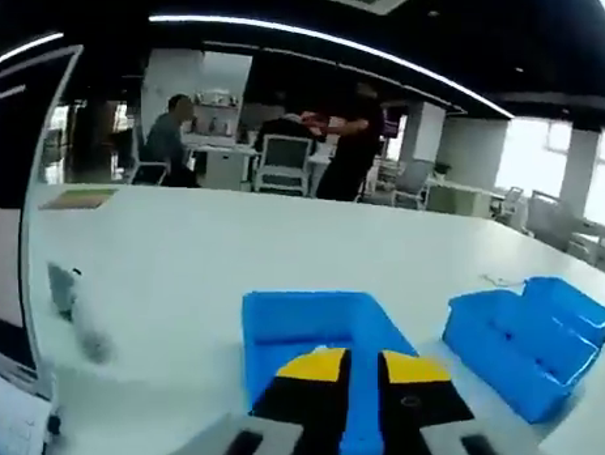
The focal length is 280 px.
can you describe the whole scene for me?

it's a wide-angle view of an office with a dark ceiling, long strip lights and bright windows on the right. a white table in front holds blue plastic bins, with a gripper's yellow and black fingers reaching in from the bottom. behind the table, a few people are gathered around desks and chairs.

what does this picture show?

a gripper with yellow and black fingers is held over a blue bin on a white table in an office, with a few people in the background.

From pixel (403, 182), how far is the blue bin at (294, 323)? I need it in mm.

Looks like 2497 millimetres.

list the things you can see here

blue bins, a white table, yellow and black gripper fingers, office chairs, desks, people, windows and ceiling lights.

